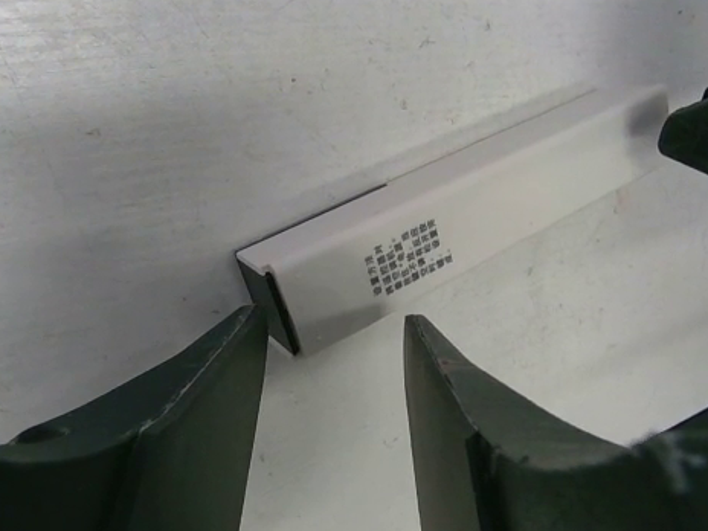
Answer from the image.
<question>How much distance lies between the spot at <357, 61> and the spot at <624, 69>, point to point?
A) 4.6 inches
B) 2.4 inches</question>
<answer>A) 4.6 inches</answer>
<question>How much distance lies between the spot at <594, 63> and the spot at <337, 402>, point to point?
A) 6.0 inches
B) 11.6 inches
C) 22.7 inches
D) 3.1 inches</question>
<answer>A) 6.0 inches</answer>
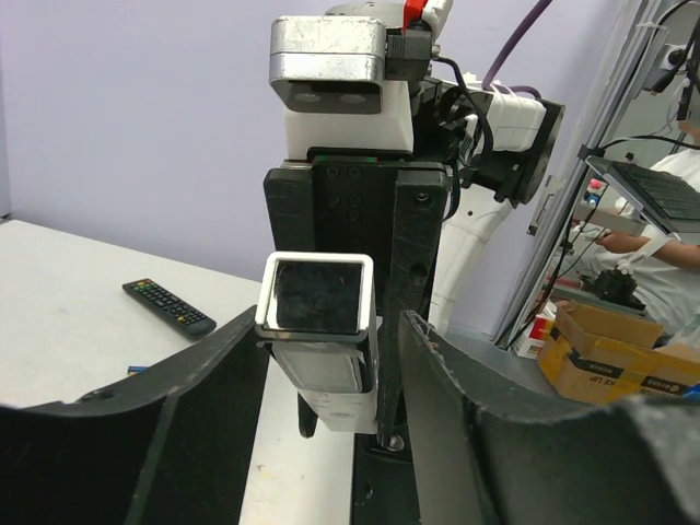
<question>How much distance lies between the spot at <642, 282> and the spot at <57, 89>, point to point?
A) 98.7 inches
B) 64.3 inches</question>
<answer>B) 64.3 inches</answer>
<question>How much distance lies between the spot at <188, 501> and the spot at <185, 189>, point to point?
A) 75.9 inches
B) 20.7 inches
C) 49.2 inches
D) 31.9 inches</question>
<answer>D) 31.9 inches</answer>
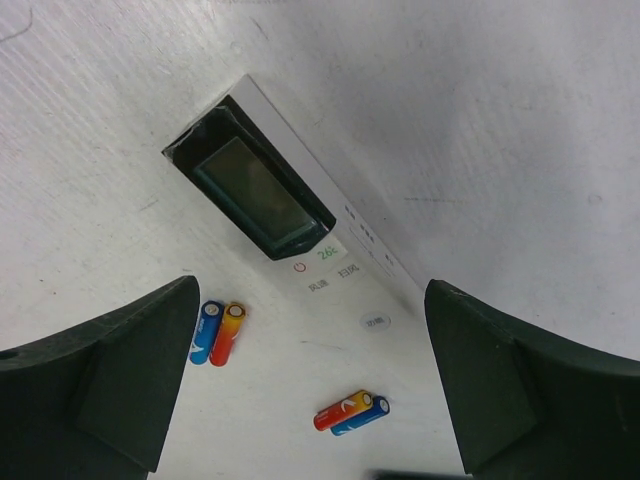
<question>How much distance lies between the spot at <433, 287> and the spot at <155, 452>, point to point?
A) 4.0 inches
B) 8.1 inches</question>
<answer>A) 4.0 inches</answer>
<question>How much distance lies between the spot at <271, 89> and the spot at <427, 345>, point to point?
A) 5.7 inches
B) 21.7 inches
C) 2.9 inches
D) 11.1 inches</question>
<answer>A) 5.7 inches</answer>
